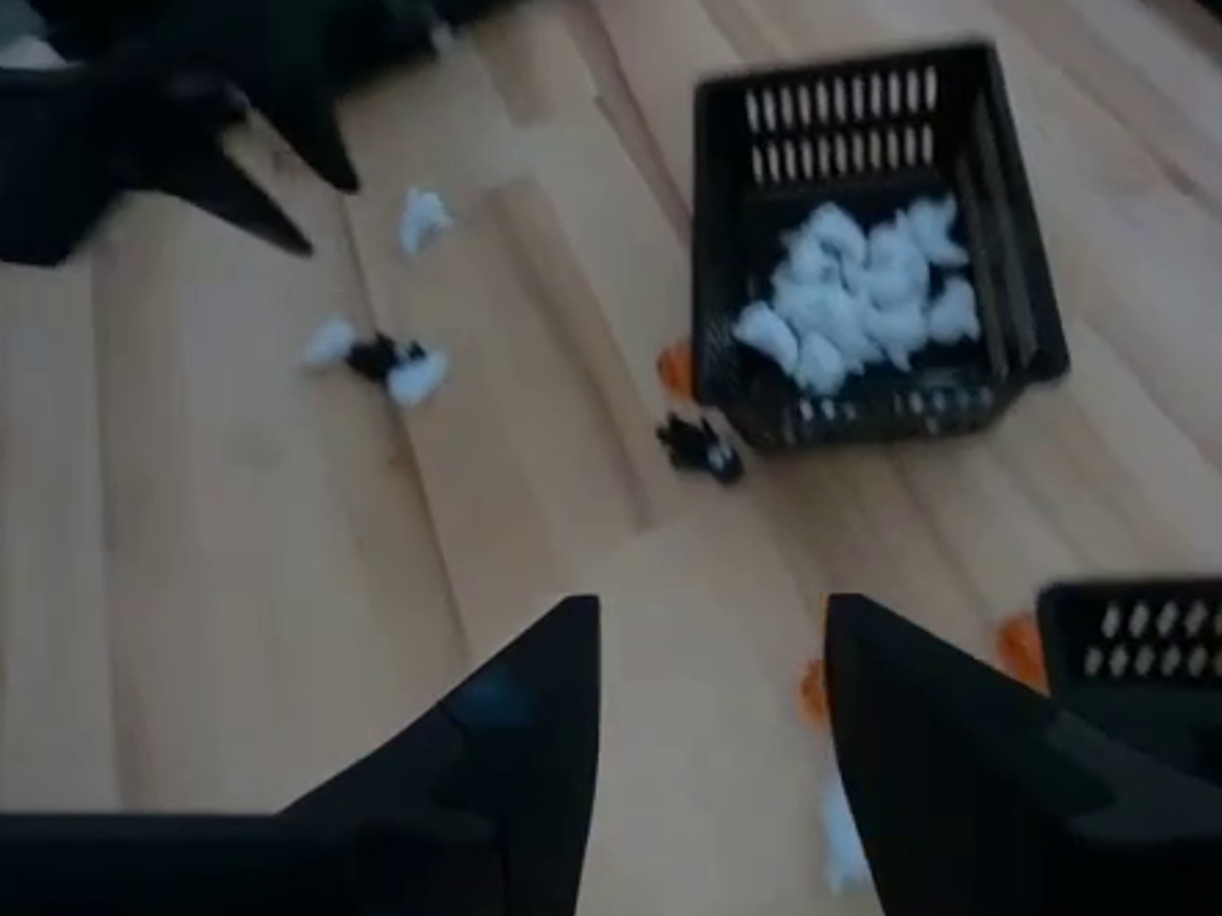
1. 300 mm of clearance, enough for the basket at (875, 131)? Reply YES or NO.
YES
